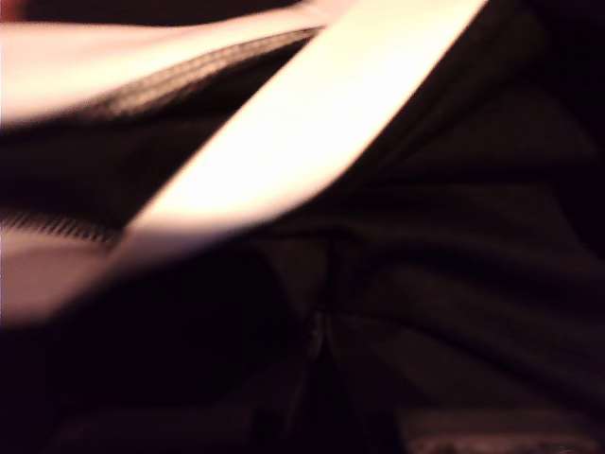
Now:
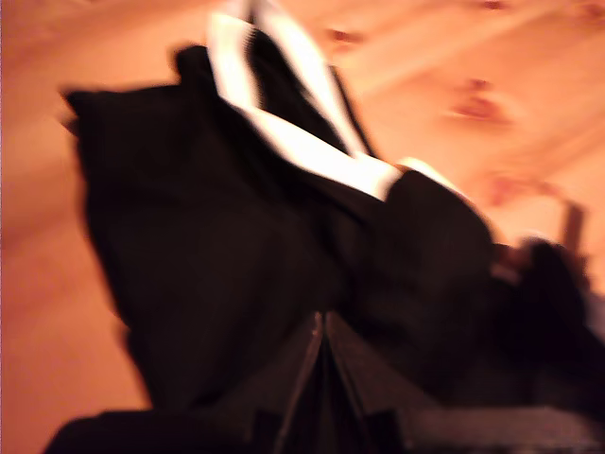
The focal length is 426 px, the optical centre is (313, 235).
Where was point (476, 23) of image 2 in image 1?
out of view
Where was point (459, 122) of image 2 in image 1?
out of view
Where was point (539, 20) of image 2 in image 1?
out of view
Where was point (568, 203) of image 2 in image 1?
out of view
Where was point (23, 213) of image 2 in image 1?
out of view
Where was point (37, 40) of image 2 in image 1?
out of view
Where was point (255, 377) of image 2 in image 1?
on the gripper
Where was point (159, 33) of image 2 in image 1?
out of view
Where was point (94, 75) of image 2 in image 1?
out of view
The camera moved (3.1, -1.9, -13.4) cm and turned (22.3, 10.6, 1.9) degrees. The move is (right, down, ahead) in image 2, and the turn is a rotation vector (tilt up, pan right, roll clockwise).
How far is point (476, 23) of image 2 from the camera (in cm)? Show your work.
Match in image 1: out of view, so can't triangulate
Depth by eye ≈ 40.0 cm
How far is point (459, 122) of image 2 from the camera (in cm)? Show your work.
Match in image 1: out of view, so can't triangulate
Depth by eye ≈ 35.2 cm
